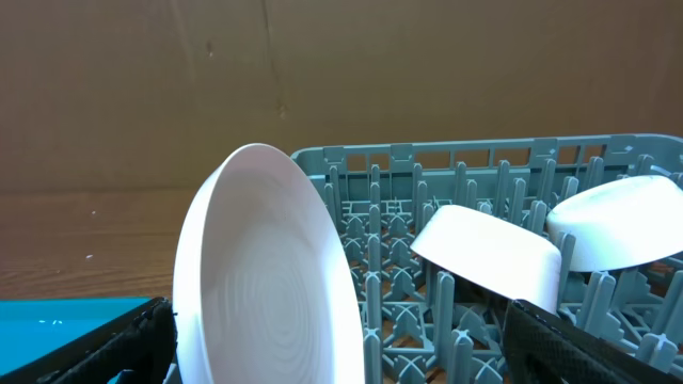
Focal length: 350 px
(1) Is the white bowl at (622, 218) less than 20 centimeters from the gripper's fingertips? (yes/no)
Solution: No
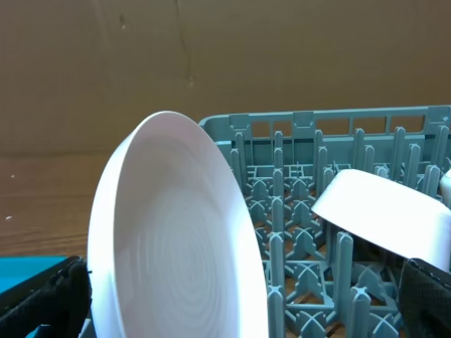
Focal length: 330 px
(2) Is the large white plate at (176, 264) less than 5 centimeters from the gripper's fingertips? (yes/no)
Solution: No
